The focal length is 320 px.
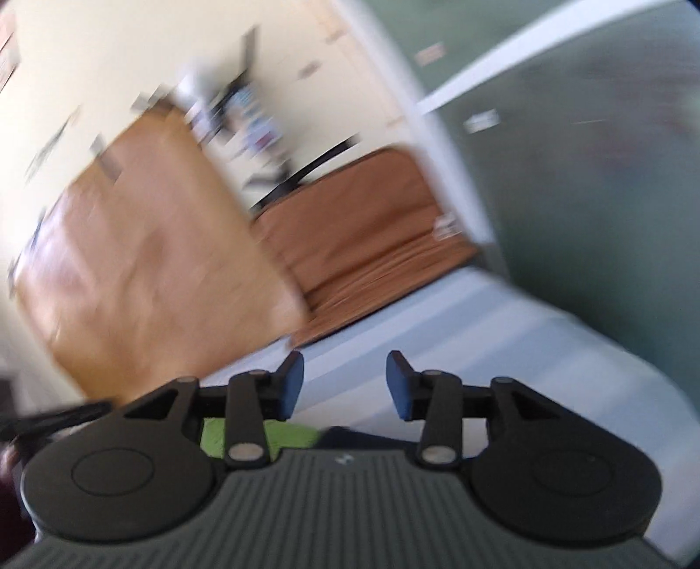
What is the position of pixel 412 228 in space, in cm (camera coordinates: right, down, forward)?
(11.2, -8.5, 50.8)

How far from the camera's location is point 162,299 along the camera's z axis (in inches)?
22.30

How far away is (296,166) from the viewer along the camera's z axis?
1.619 feet

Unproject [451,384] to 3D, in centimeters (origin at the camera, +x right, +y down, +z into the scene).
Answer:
(3.0, 2.8, 8.4)

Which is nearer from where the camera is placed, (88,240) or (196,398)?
(196,398)

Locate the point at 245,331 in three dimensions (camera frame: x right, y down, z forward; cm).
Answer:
(-17.9, 9.2, 58.4)

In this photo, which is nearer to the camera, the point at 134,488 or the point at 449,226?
the point at 134,488

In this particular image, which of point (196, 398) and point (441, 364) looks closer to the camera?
point (196, 398)

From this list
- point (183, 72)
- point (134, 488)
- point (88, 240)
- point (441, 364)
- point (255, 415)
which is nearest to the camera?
point (134, 488)

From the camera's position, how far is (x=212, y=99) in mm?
442

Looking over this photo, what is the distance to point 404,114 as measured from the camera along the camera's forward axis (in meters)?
0.47

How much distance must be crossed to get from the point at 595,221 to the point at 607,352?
181 mm

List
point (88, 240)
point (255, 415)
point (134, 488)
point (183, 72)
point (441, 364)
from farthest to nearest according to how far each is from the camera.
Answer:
point (88, 240)
point (183, 72)
point (441, 364)
point (255, 415)
point (134, 488)

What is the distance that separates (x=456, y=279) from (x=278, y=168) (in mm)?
328

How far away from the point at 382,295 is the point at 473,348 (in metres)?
0.21

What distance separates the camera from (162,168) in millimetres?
477

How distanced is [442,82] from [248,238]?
39.9 cm

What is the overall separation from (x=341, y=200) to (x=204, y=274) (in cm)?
27.2

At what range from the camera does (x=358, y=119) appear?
46.9 centimetres

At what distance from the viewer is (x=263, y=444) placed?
5.9 cm

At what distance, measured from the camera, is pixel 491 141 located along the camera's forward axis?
415 millimetres

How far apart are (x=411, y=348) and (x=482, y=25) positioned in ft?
1.42

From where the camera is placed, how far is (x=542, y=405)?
68 mm
